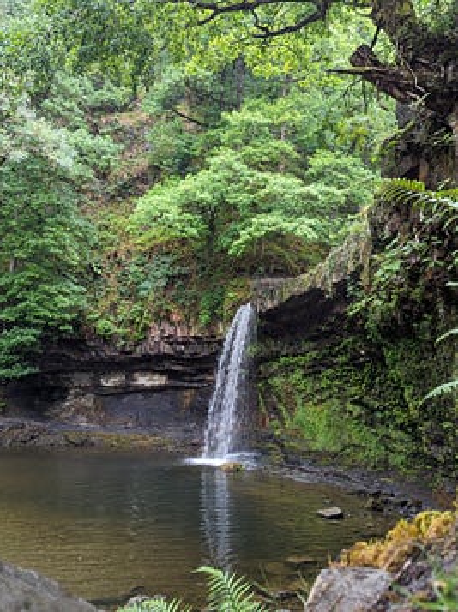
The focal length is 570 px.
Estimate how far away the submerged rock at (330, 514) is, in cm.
738.7
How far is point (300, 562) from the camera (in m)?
5.668
